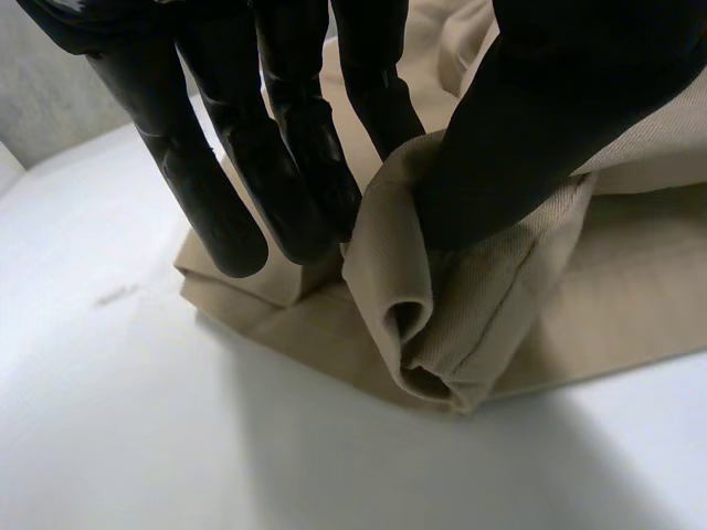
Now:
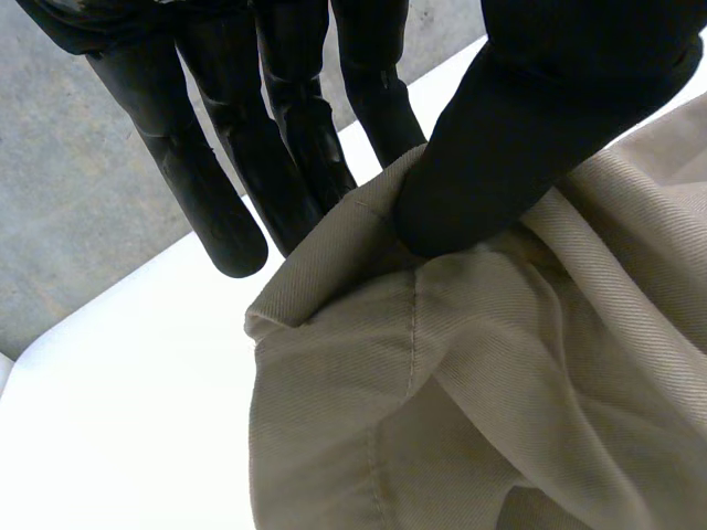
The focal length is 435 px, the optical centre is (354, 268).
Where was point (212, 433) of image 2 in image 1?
[144, 189]
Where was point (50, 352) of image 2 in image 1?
[55, 164]
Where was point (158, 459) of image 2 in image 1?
[102, 203]
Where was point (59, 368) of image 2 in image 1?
[57, 171]
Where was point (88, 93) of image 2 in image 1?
out of view
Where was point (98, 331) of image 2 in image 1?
[95, 151]
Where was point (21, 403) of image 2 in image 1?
[23, 189]
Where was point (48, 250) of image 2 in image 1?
[68, 80]
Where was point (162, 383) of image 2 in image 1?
[125, 171]
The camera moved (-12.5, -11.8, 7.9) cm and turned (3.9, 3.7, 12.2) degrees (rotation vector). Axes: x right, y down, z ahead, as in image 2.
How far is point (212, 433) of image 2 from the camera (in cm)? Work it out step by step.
In image 1: (144, 189)
Lens distortion: small
Without the rotation = (144, 189) rotated by (-3.9, -3.7, -12.2) degrees = (101, 267)
Disparity in y = 267 - 433 = -166 px
Pixels from centre = 267 - 268 = -1 px
Depth = (focal length · move down - pixels from centre · move ahead) / disparity = (435 · (-11.8) - (-1) · 7.9) / (-166) = (-5133 - (-7.9)) / (-166) = -5125.1 / (-166) = 30.9 cm
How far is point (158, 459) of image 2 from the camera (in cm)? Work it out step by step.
In image 1: (102, 203)
Lens distortion: small
Without the rotation = (102, 203) rotated by (-3.9, -3.7, -12.2) degrees = (59, 290)
Disparity in y = 290 - 459 = -169 px
Pixels from centre = 290 - 268 = 22 px
Depth = (focal length · move down - pixels from centre · move ahead) / disparity = (435 · (-11.8) - 22 · 7.9) / (-169) = (-5133 - 173.8) / (-169) = -5306.8 / (-169) = 31.4 cm
